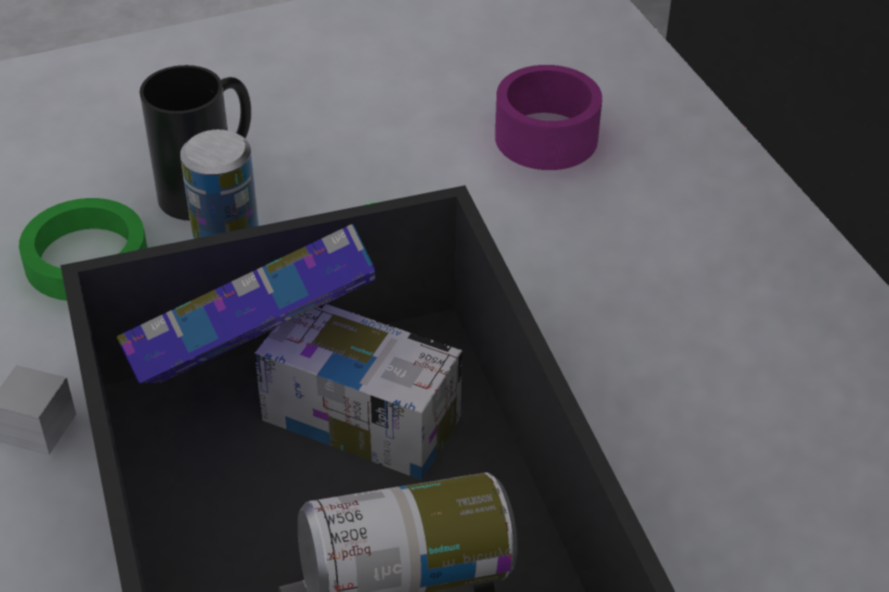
depth of the box near (x=247, y=307) (inches) = 37.8
camera range to the mug near (x=184, y=125) (inches) = 45.8
the surface at (x=71, y=4)/the surface at (x=505, y=109) closer to camera = surface at (x=505, y=109)
distance from camera to the surface at (x=310, y=568) (inches) = 33.7
more distant: the surface at (x=540, y=61) or the surface at (x=416, y=257) = surface at (x=540, y=61)
estimated depth of the surface at (x=357, y=347) (inches) = 40.2
the surface at (x=473, y=376) camera depth (inches) = 43.3
